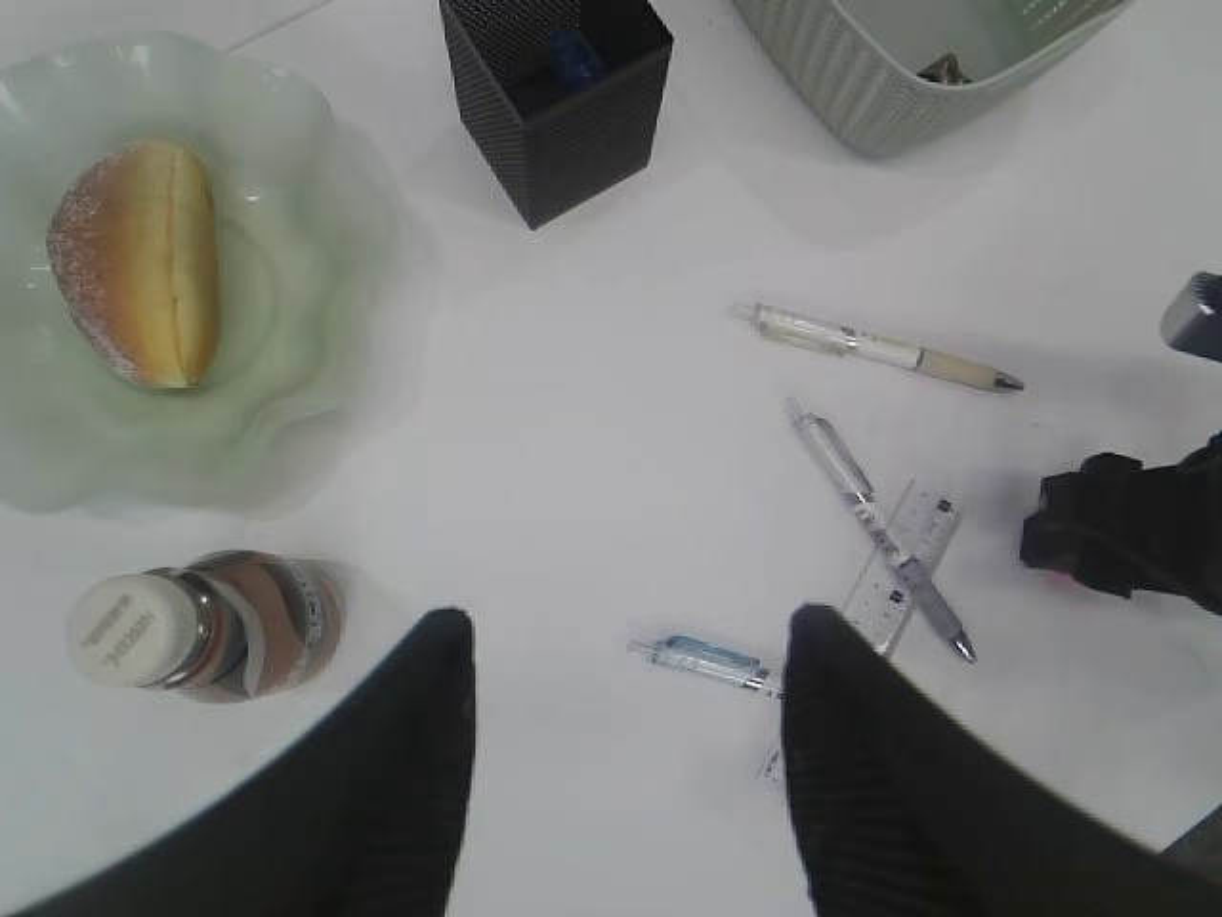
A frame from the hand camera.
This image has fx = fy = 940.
**Question:** Determine the length of the bread.
**Answer:** approximately 10.5 centimetres

**Question:** Where along the depth axis is the bottle at column 239, row 625, counting from the camera?
**Answer:** approximately 31.6 centimetres

